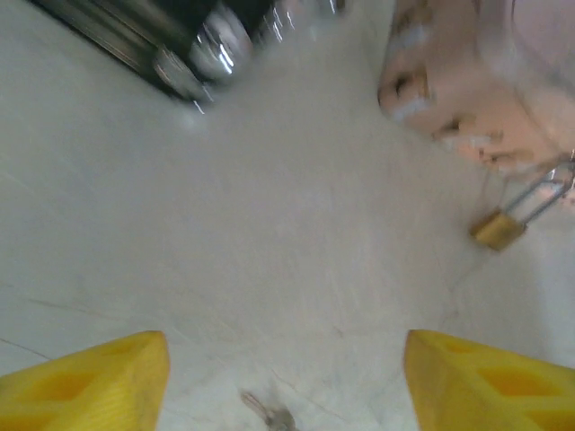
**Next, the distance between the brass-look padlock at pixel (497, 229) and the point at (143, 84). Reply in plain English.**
It comes to 23.6 cm.

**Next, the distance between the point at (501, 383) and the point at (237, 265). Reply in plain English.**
It comes to 12.8 cm.

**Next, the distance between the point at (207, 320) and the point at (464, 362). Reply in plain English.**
It comes to 12.6 cm.

